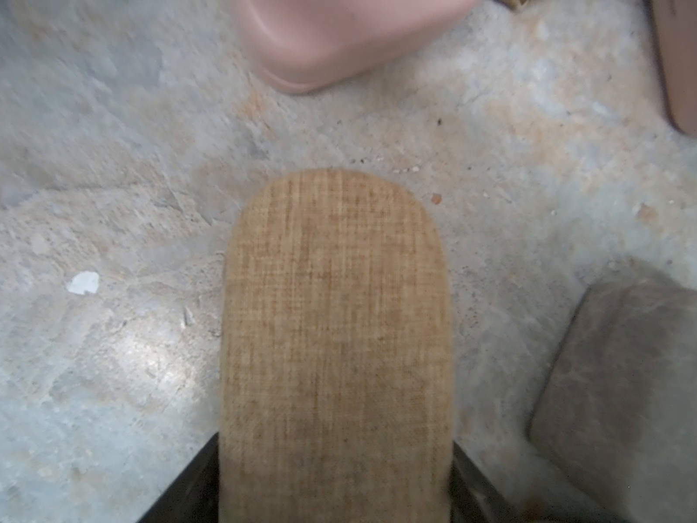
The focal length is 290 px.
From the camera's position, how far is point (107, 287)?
0.088m

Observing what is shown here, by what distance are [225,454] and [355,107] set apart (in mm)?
105

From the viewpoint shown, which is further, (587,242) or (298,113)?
(587,242)

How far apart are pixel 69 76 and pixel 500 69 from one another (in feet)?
0.476

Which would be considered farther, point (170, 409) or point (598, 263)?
point (598, 263)

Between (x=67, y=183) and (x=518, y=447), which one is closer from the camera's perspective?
(x=67, y=183)

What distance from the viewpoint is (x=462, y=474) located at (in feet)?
0.240

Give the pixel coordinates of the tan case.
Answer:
(334, 317)

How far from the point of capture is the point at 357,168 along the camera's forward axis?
0.344 feet

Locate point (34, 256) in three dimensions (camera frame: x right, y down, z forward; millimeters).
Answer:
(-98, -2, 84)

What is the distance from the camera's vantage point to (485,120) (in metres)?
0.115

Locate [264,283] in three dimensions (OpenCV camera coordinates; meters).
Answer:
(-0.020, 0.005, 0.069)

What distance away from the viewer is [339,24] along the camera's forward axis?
0.071 metres

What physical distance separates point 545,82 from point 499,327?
0.286 feet

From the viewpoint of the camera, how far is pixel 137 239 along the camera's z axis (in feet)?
0.296

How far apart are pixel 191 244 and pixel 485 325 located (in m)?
0.109

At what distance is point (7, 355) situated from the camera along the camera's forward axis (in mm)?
82

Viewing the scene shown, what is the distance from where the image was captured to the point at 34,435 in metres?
0.082
